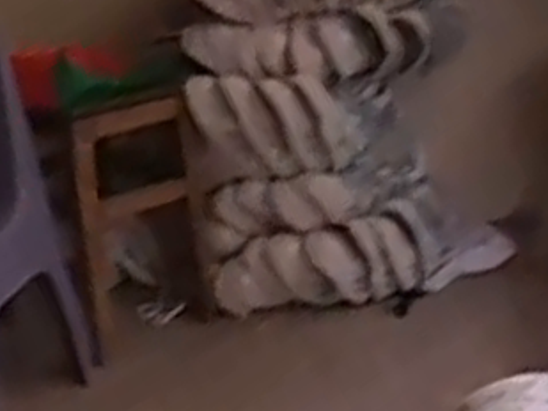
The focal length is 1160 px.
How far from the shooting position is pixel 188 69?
191.6 cm

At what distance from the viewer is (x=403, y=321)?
194.2 centimetres

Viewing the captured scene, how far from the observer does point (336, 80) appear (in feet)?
5.885

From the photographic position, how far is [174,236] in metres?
2.090

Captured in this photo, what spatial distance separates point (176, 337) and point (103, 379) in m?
0.142

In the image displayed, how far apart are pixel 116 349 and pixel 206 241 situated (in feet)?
0.766

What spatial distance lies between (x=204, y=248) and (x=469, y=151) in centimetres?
65.5

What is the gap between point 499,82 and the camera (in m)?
2.202

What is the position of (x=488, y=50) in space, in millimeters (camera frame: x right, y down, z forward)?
(402, -290, 2167)

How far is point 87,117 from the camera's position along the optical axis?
5.711ft

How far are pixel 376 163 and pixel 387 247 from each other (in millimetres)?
151

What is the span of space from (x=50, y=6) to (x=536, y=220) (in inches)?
42.66

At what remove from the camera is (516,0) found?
220.5cm

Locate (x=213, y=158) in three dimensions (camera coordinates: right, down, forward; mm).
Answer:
(-95, -74, 1820)

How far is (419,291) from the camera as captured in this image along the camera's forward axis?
6.306 ft

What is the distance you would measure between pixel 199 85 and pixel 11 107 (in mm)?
298

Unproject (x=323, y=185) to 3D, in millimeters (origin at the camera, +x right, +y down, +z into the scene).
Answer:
(79, -32, 1837)

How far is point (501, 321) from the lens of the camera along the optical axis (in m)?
1.929
